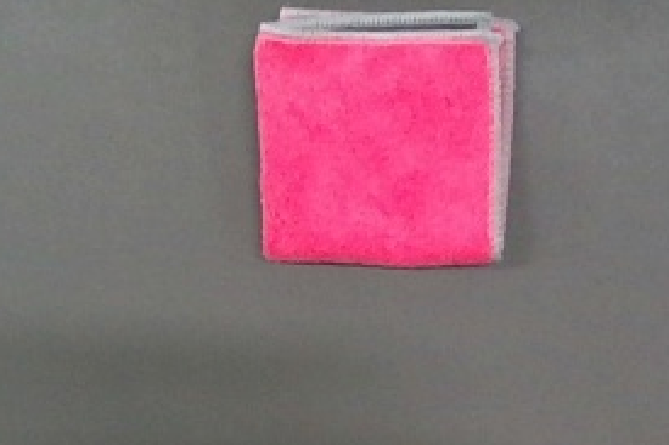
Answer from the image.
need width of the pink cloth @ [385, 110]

Close to 121 mm.

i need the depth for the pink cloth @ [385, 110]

That's 457 mm.

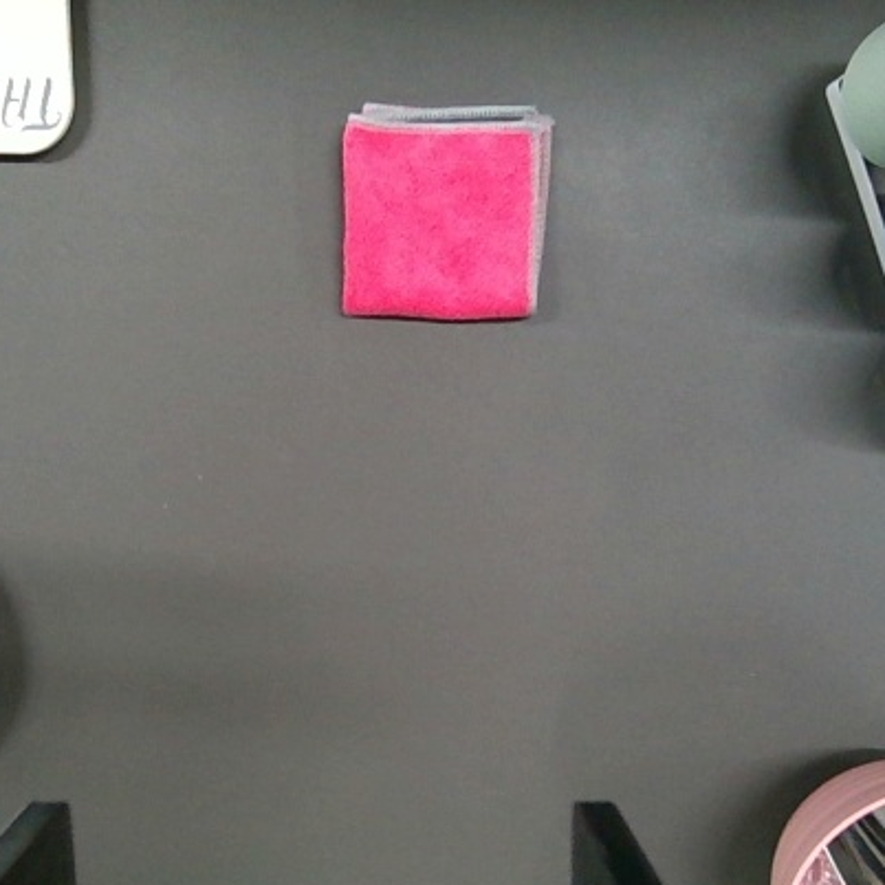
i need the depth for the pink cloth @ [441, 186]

That's 510 mm.

